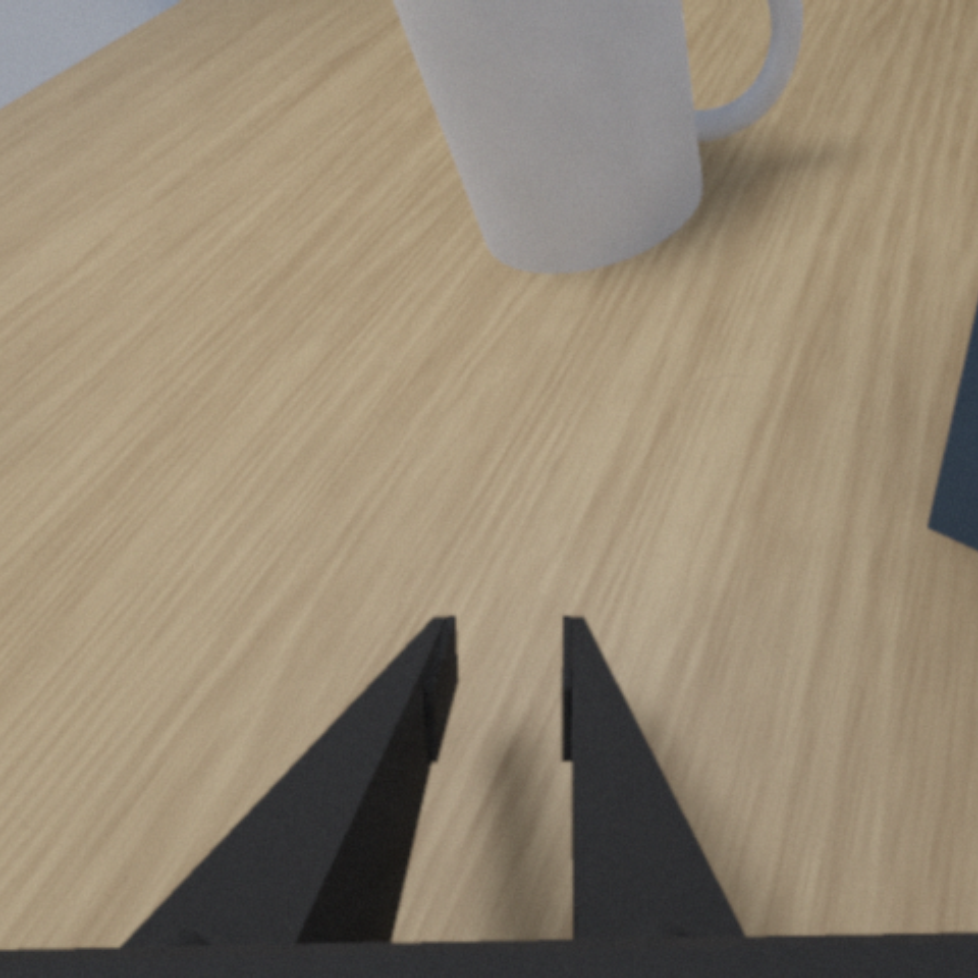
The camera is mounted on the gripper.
[request] left or right of the gripper, the mug?
[reply] right
[request] Is the spot at (728,282) positioned less than 320 mm from the arm's fingertips?
[reply] Yes.
[request] Robot, how far forward along the approach axis is the mug from your fingertips (mm)?
[reply] 112
[request] whats the distance gripper tips -> the spot at (475,192)
Answer in mm.
[reply] 172
[request] What translation, sideways and vertical only, points the jaws at the spot at (219,239) (mm)? Use signs: + is left and down.
[reply] (+152, -82)
[request] Please tell me if, in the camera image, the end effector must shift up or down to be aimed at the mug.
[reply] up
